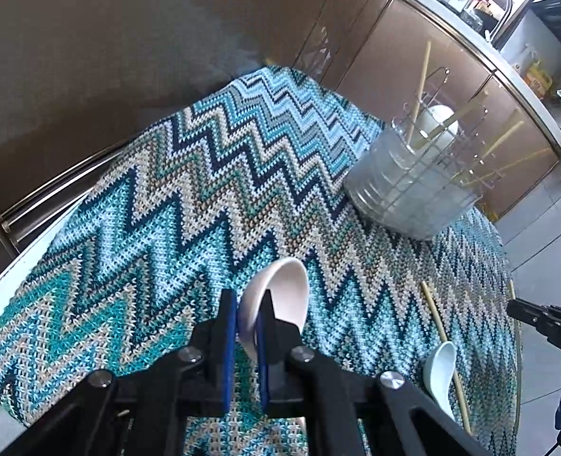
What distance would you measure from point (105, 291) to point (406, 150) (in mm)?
259

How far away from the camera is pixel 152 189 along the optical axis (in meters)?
0.20

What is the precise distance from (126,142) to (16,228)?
0.480 ft

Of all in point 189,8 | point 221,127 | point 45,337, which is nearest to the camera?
point 45,337

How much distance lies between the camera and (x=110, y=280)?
0.505ft

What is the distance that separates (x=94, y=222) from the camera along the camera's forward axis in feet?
0.56

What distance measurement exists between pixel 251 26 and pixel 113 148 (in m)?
0.23

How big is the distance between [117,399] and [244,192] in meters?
0.20

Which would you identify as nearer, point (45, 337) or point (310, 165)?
point (45, 337)

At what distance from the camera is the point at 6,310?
0.348 feet

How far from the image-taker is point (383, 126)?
0.48 m

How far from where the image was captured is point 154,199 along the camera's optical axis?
198mm

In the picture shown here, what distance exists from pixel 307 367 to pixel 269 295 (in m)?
0.04

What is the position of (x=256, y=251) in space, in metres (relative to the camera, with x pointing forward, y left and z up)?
(0.217, 0.018, -0.017)

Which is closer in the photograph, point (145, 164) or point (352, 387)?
point (352, 387)

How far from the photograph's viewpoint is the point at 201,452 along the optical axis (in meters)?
0.12

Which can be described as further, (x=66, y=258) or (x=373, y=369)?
(x=373, y=369)

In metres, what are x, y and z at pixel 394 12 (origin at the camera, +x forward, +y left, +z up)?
(0.775, -0.438, 0.758)

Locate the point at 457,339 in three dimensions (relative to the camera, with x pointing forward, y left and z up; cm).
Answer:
(26.7, -20.3, -12.4)

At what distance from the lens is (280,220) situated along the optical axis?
246 mm

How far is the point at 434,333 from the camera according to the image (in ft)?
0.84

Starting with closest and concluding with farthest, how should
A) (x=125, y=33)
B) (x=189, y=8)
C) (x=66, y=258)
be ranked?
(x=66, y=258) < (x=125, y=33) < (x=189, y=8)

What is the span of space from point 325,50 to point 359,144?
379mm
